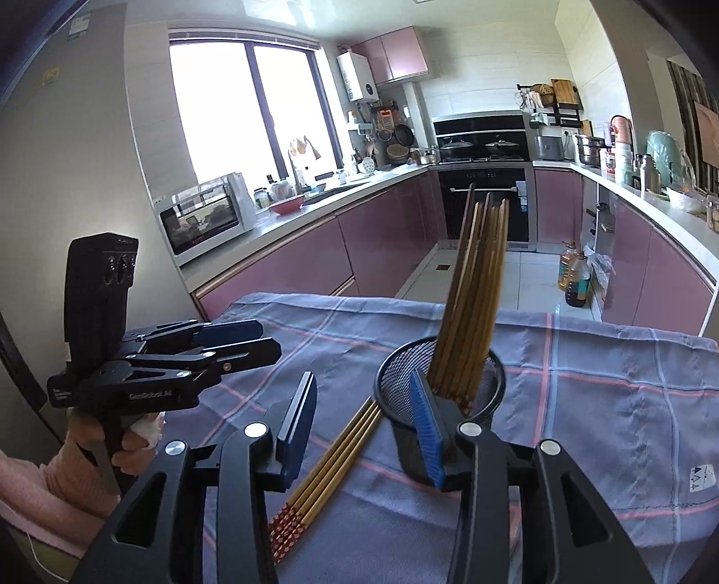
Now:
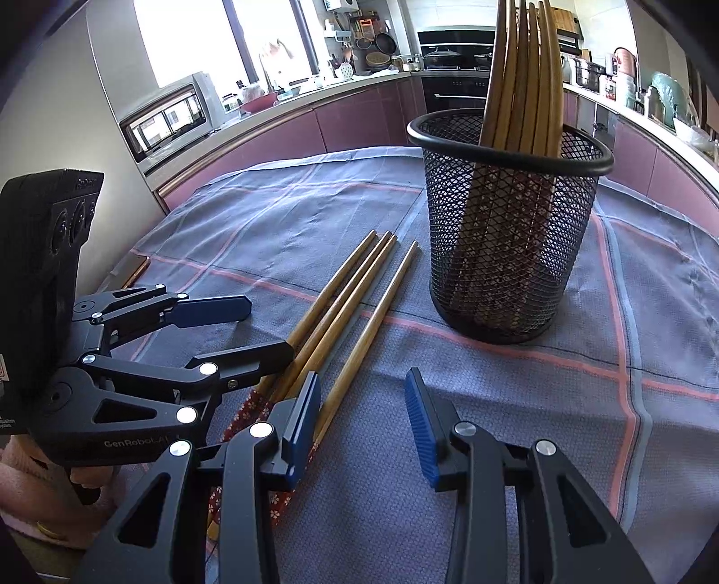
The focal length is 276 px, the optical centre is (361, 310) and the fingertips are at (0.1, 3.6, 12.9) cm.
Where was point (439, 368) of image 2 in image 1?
[393, 497]
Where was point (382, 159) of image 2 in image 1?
[384, 315]
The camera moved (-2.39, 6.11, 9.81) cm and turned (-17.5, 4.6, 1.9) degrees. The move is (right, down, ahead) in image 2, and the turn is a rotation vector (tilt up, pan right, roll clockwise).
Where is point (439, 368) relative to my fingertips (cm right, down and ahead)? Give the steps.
Match in image 1: (393, 497)
Lens distortion: too large to triangulate
Depth ≈ 12.6 cm
Right of the camera = (x − centre x) × depth ÷ focal length = (439 − 361) × 12.6 ÷ 276 = 3.6 cm
Down from the camera = (y − centre y) × depth ÷ focal length = (368 − 310) × 12.6 ÷ 276 = 2.6 cm
From the fingertips = (right, down, depth) − fingertips = (3.6, 2.6, 12.6) − (0.1, 3.6, 12.9) = (3.5, -1.0, -0.3) cm
Is that point where the fingertips would close? maybe
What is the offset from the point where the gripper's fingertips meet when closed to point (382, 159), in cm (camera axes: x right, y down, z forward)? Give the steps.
Match in image 1: (384, 315)
Lens distortion: too large to triangulate
Depth ≈ 28.3 cm
Right of the camera ≈ 2.4 cm
Down from the camera ≈ -17.5 cm
From the fingertips = (right, down, depth) − fingertips = (2.4, -17.5, 28.3) − (0.1, 3.6, 12.9) = (2.3, -21.1, 15.4) cm
Is that point where the fingertips would close? no
